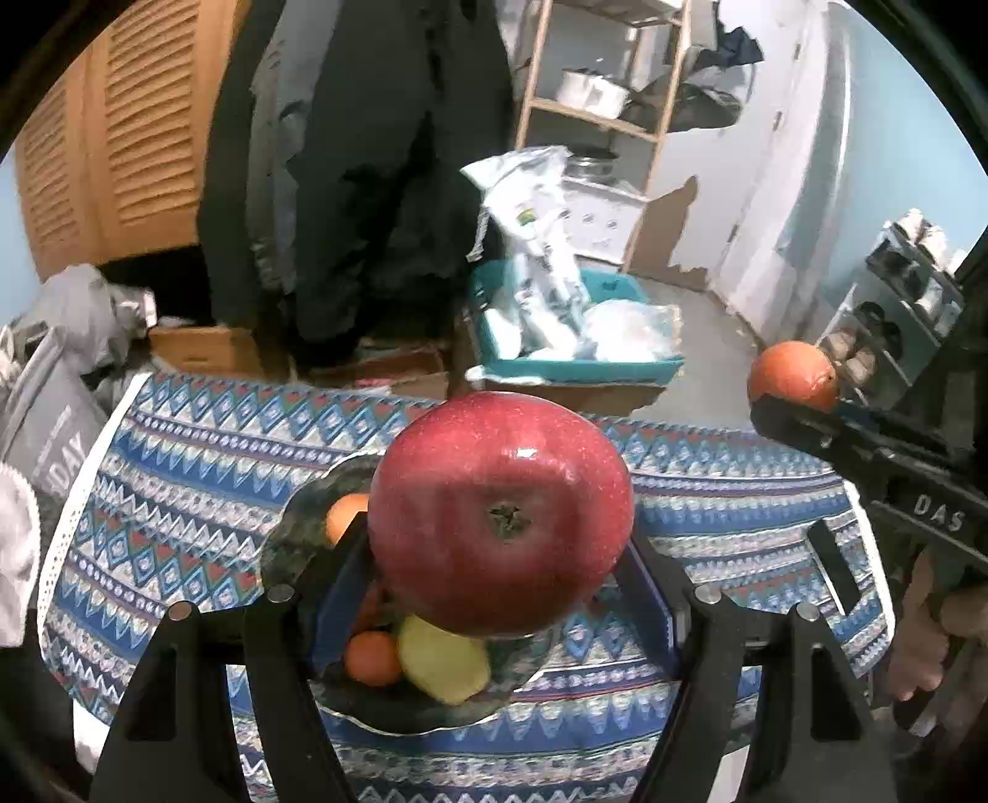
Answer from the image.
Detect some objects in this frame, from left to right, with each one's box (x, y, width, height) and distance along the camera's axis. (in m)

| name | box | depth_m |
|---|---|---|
| black jacket | [200, 0, 313, 343] | 0.368 |
| dark plate | [259, 455, 301, 280] | 0.205 |
| yellow fruit | [398, 616, 92, 90] | 0.214 |
| white plastic bag | [462, 146, 128, 213] | 0.465 |
| teal plastic bin | [471, 261, 212, 125] | 0.637 |
| wooden shelf | [530, 98, 130, 45] | 0.560 |
| white plastic bag | [584, 299, 97, 64] | 0.609 |

